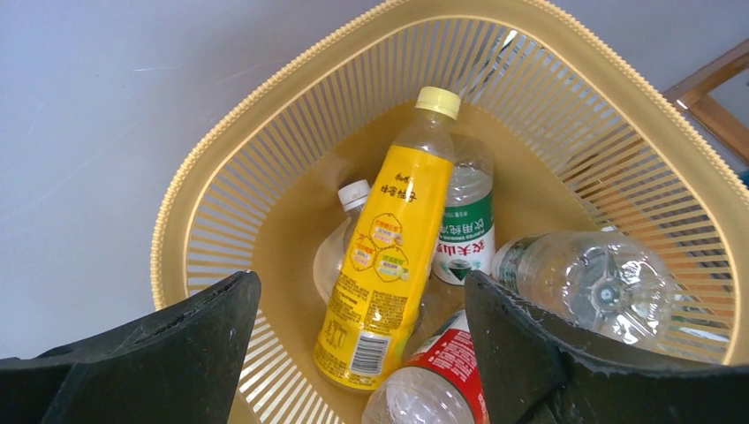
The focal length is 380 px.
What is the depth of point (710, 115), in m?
0.323
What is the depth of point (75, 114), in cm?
32.2
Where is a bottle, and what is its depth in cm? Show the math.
Position in the image: (378, 289)
Opposite edges: (347, 388), (446, 91)
Apparent span = √((446 - 347)² + (388 - 91)²) = 313 px
Physical span ≈ 21.2 cm
Distance from the camera = focal length × physical span / apparent span = 380 × 21.2 / 313 = 25.7 cm
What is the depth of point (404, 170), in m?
0.255
